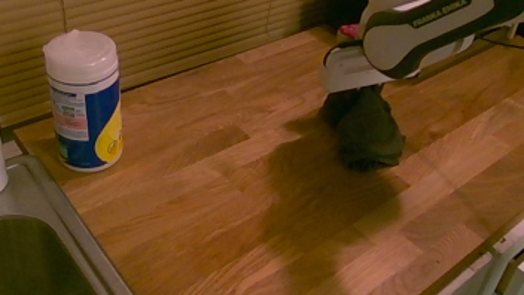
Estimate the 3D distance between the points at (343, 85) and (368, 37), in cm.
18.5
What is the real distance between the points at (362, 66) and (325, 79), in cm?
6.7
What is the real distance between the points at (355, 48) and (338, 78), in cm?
5.7
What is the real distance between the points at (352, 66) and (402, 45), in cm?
19.2
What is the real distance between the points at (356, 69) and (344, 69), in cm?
2.8
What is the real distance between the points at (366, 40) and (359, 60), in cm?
14.3
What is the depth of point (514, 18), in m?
0.689
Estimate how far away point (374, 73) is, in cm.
101.5
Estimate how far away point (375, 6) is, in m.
0.917
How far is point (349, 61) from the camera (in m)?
0.970
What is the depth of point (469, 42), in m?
0.864
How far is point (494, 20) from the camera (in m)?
0.694
